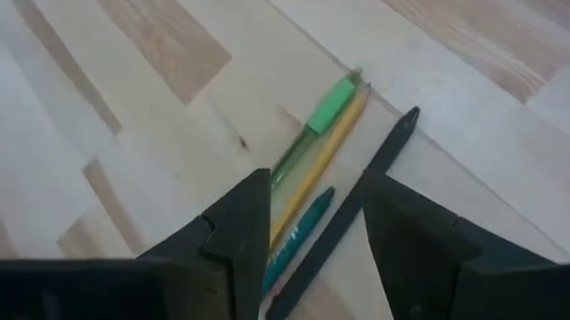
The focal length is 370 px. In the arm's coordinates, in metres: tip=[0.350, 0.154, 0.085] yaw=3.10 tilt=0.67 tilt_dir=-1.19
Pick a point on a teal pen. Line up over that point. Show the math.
Teal pen: at (298, 226)
Spot straight below the gripper: (360, 197)
Gap right in the image ≈ -0.033 m
Gap up in the image ≈ -0.015 m
Image right, in the arm's axes = (cos(yaw), sin(yaw)) = (cos(3.10), sin(3.10)) = (-0.999, 0.042)
Image up, in the arm's axes = (-sin(yaw), cos(yaw)) = (-0.042, -0.999)
Move = gap right · image right + gap up · image up = -0.033 · (-0.999, 0.042) + (-0.015) · (-0.042, -0.999) = (0.034, 0.014) m
New position = tip + move = (0.350, 0.154) + (0.034, 0.014) = (0.384, 0.168) m
Length of the move = √(0.034² + 0.014²) = 0.037 m
Lined up before the move (within 0.02 m)? 0.037 ≥ 0.02, so no
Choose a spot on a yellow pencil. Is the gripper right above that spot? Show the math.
Yellow pencil: at (318, 165)
Spot straight below the gripper: (360, 197)
Gap right in the image ≈ -0.023 m
Gap up in the image ≈ 0.018 m
Image right, in the arm's axes = (cos(yaw), sin(yaw)) = (cos(3.10), sin(3.10)) = (-0.999, 0.042)
Image up, in the arm's axes = (-sin(yaw), cos(yaw)) = (-0.042, -0.999)
Move = gap right · image right + gap up · image up = -0.023 · (-0.999, 0.042) + 0.018 · (-0.042, -0.999) = (0.022, -0.019) m
New position = tip + move = (0.350, 0.154) + (0.022, -0.019) = (0.372, 0.135) m
Length of the move = √(0.022² + (-0.019)²) = 0.029 m
Lined up (within 0.02 m)? 0.029 ≥ 0.02, so no
